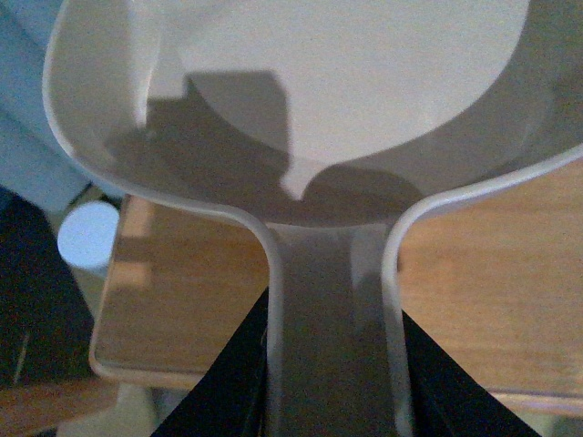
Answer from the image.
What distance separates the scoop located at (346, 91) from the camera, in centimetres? 17.1 centimetres
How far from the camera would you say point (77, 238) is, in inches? 23.2 inches
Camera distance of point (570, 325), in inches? 7.7 inches
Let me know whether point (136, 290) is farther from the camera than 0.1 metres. yes
